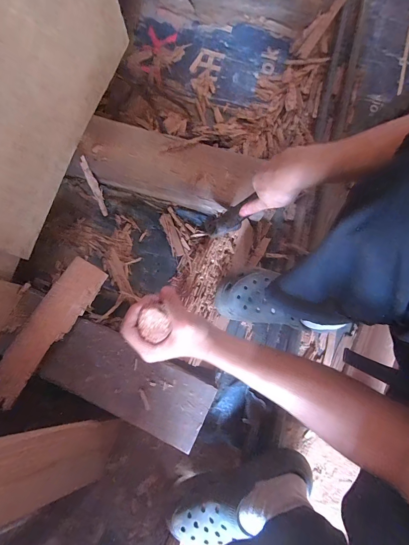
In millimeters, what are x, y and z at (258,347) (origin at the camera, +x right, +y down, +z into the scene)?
(63, 87, 345)

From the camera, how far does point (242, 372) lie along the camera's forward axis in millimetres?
330

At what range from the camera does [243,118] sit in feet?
2.27

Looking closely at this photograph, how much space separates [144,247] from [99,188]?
0.15 m

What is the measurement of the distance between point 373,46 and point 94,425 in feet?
3.36

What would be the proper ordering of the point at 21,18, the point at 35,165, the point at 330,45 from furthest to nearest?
the point at 330,45 → the point at 35,165 → the point at 21,18

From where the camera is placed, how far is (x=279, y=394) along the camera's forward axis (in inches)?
12.69

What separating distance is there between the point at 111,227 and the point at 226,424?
45.3 cm

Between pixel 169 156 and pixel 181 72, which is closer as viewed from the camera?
pixel 169 156

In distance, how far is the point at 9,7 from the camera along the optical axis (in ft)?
1.23

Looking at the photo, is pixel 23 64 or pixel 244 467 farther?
pixel 244 467

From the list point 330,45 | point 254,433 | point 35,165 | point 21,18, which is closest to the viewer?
point 21,18

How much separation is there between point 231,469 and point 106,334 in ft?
1.13

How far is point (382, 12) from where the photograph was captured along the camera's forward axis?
742mm

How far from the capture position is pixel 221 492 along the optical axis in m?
0.55

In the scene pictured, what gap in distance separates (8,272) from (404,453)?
582 mm

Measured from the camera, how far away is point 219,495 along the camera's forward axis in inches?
21.71

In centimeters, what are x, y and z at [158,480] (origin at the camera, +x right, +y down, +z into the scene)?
(-8.8, 39.7, 56.6)

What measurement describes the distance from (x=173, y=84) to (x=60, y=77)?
0.30 m

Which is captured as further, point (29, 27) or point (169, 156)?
point (169, 156)

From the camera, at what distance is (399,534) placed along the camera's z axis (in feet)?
1.06

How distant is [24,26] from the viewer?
1.329 feet

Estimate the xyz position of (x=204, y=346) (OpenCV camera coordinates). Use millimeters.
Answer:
(0, 82, 330)
